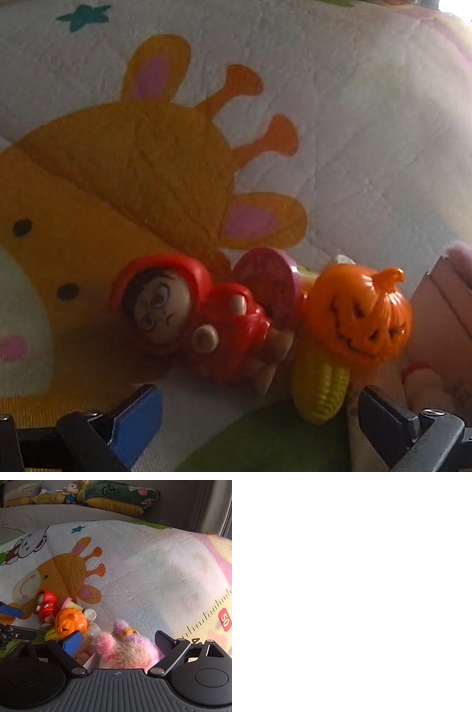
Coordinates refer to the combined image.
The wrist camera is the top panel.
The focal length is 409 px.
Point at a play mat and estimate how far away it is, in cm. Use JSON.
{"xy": [312, 96], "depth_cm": 27.4}
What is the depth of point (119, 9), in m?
0.250
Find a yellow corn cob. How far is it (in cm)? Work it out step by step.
Pixel: (320, 383)
Edges: (291, 365), (341, 406)
Span in pixels = sqrt((341 - 291)**2 + (406 - 365)**2) = 65 px
Physical span ~ 3.2 cm
Distance from the camera = focal length * physical span / span in pixels = 409 * 3.2 / 65 = 20.1 cm
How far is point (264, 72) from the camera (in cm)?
26.3
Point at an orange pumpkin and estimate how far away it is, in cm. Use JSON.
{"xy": [359, 315], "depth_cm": 18.9}
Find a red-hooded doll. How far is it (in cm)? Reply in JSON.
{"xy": [197, 323], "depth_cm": 18.7}
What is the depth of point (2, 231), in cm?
22.6
